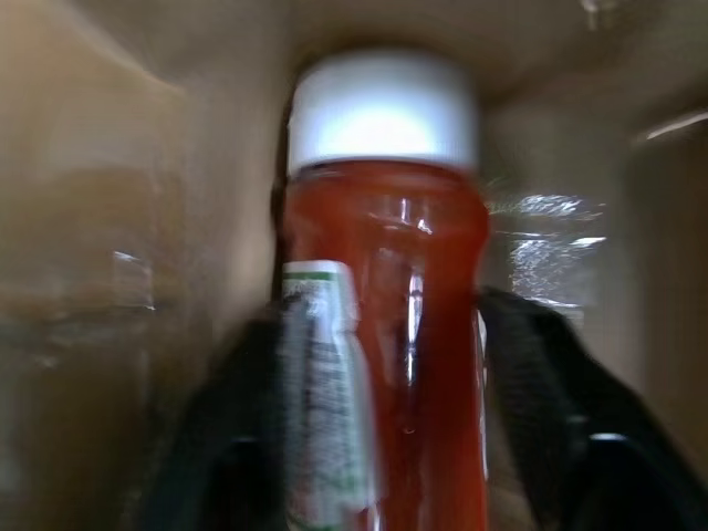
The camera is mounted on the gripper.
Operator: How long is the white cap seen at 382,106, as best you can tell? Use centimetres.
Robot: About 4.3 centimetres, I think.
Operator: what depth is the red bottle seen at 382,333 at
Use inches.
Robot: The depth is 3.7 inches.
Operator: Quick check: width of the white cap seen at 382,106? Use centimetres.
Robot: I'd put it at 2.4 centimetres.
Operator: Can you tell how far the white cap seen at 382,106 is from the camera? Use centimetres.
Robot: It's 9.6 centimetres away.
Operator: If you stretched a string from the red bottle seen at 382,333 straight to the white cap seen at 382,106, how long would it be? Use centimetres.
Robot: It comes to 5.0 centimetres.
